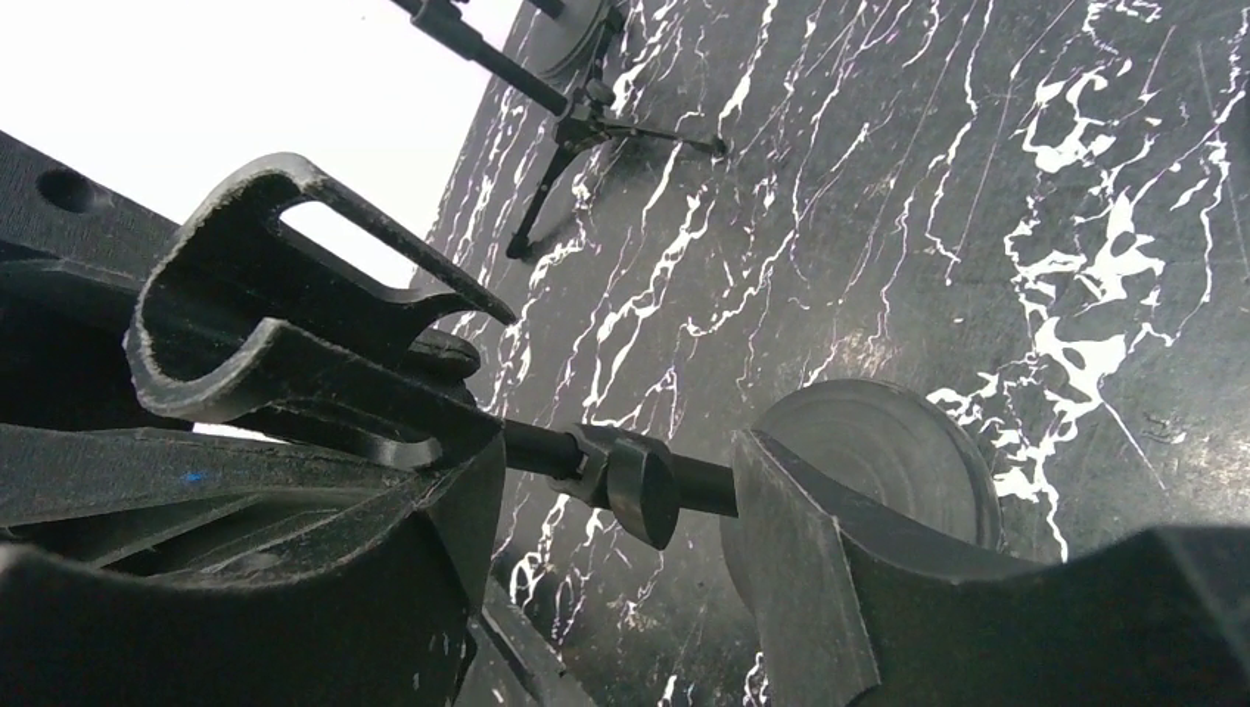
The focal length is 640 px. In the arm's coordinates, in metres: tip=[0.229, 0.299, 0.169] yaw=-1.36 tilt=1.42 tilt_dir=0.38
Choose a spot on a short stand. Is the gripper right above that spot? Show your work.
Short stand: at (587, 128)
Spot straight below the gripper: (618, 441)
Offset right in the image ≈ -0.145 m
Offset up in the image ≈ 0.293 m
Image right, in the arm's axes = (cos(yaw), sin(yaw)) = (cos(-1.36), sin(-1.36)) = (0.209, -0.978)
Image up, in the arm's axes = (-sin(yaw), cos(yaw)) = (0.978, 0.209)
Move = offset right × image right + offset up × image up = -0.145 × (0.209, -0.978) + 0.293 × (0.978, 0.209) = (0.256, 0.203) m
Target = tip + move = (0.229, 0.299) + (0.256, 0.203) = (0.485, 0.502) m
Distance to move = √(0.256² + 0.203²) = 0.327 m
Lined up (within 0.02 m)? 0.327 ≥ 0.02, so no
